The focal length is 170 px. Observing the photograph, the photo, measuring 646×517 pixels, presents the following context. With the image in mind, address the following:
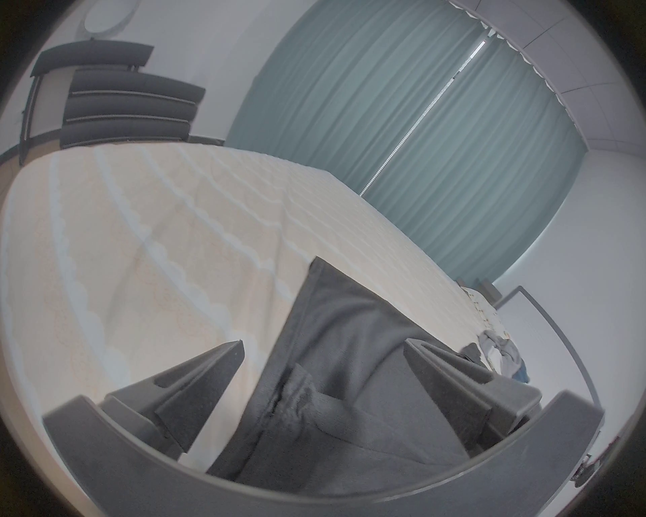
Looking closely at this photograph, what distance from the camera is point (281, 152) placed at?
1548 millimetres

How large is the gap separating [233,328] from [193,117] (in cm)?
198.9

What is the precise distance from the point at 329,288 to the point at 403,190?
57.71 inches

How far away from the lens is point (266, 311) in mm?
148

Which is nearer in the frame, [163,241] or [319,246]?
[163,241]

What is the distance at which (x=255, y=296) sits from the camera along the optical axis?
0.152 meters

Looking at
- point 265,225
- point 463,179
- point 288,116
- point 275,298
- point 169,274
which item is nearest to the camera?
point 169,274

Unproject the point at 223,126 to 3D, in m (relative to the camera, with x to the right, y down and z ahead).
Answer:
(-1.143, -1.523, 1.540)

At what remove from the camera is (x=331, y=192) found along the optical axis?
709 millimetres

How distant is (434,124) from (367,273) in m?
1.577

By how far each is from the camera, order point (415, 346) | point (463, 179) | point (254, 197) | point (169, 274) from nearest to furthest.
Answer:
point (415, 346)
point (169, 274)
point (254, 197)
point (463, 179)

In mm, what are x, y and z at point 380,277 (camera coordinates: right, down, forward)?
(120, 39, 353)

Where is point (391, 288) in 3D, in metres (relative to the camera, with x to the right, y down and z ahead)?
(0.142, 0.062, 0.344)

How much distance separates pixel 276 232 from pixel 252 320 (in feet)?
0.475

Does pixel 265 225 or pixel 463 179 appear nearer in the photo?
pixel 265 225

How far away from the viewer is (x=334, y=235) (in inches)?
14.41

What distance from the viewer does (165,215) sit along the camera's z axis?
145 millimetres

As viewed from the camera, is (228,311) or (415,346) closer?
(415,346)

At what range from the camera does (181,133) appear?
3.623 ft

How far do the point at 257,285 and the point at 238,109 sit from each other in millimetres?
2318

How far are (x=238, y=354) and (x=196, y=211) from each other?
18.0 centimetres

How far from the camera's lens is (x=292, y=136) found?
1.449 metres

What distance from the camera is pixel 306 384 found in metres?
0.115
